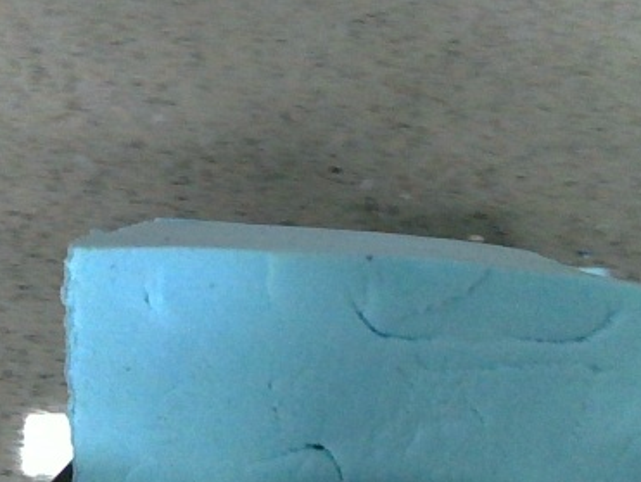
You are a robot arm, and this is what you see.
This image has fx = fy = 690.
(1) Depth to the surface at (301, 348), please.
Solution: roughly 6.1 cm
(2) what is distance between the surface at (301, 348) and the surface at (263, 304)
Solution: roughly 0.5 cm
(3) What's the range from the camera to the surface at (263, 304)?
Solution: roughly 6.0 cm
